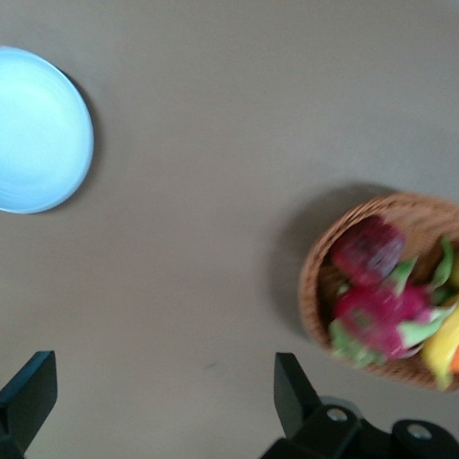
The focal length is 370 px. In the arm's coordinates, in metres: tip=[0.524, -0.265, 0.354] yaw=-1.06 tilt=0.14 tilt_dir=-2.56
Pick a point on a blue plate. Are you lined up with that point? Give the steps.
Blue plate: pixel (11, 134)
Spot straight below the gripper: (178, 221)
Gap right in the image: about -0.213 m
Gap up in the image: about 0.122 m
Image right, in the arm's axes = (cos(yaw), sin(yaw)) = (cos(-1.06), sin(-1.06)) = (0.489, -0.872)
Image up, in the arm's axes = (-sin(yaw), cos(yaw)) = (0.872, 0.489)
Move = gap right * image right + gap up * image up = -0.213 * (0.489, -0.872) + 0.122 * (0.872, 0.489) = (0.002, 0.245) m
Goal = tip + move = (0.524, -0.265) + (0.002, 0.245) = (0.526, -0.020) m
Length of the move = sqrt(0.002^2 + 0.245^2) = 0.245 m
Lined up (within 0.02 m)? 0.245 >= 0.02, so no
